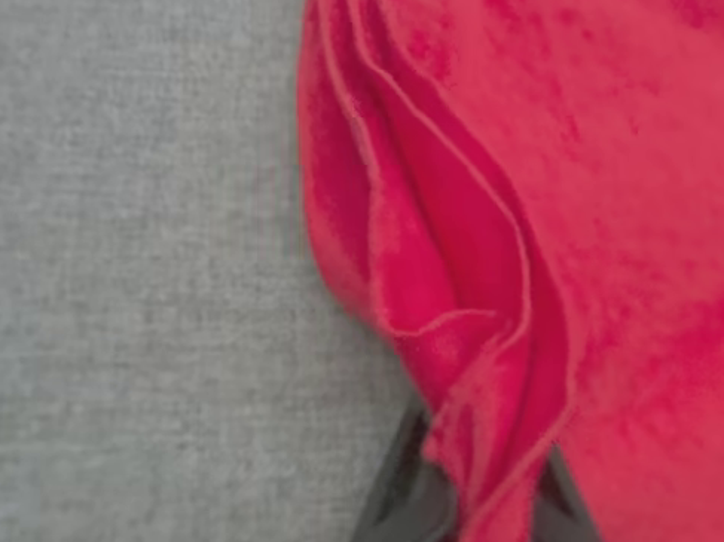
Question: what's the gap in depth from the spot at pixel [437, 144] to the spot at pixel [546, 72]
Answer in a sentence.
Answer: The difference in camera distance, the spot at pixel [546, 72] minus the spot at pixel [437, 144], is 23 mm.

Question: what's the gap in depth from the spot at pixel [507, 382] to the spot at pixel [128, 45]
Answer in a sentence.
Answer: The difference in camera distance, the spot at pixel [128, 45] minus the spot at pixel [507, 382], is 44 mm.

Question: The spot at pixel [592, 263] is how far from the camera? Answer in a sentence.
Answer: Measured from the camera, the spot at pixel [592, 263] is 114 mm away.

Question: Give me the depth of the spot at pixel [662, 159]. Answer in a sentence.
Answer: The distance from the camera to the spot at pixel [662, 159] comes out to 128 mm.

Question: Estimate depth: the spot at pixel [128, 221]. Answer in a sentence.
Answer: Judging by eye, the spot at pixel [128, 221] is 118 mm from the camera.

Question: Distance from the spot at pixel [507, 382] to the spot at pixel [592, 263]? Answer in a sentence.
Answer: A straight line from the spot at pixel [592, 263] to the spot at pixel [507, 382] would be 30 mm long.

